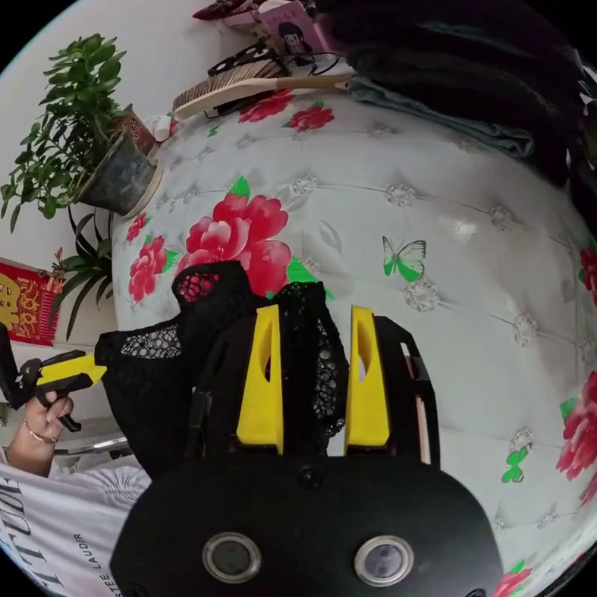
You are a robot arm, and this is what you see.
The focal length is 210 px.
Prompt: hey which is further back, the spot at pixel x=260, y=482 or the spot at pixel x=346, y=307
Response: Between the spot at pixel x=346, y=307 and the spot at pixel x=260, y=482, the one that lies farther from the camera is the spot at pixel x=346, y=307.

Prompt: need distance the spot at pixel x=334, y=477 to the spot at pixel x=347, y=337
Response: The spot at pixel x=347, y=337 lies at a distance from the spot at pixel x=334, y=477 of about 16.1 centimeters.

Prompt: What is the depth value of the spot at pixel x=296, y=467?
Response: The camera's distance to the spot at pixel x=296, y=467 comes out to 4.4 centimeters.

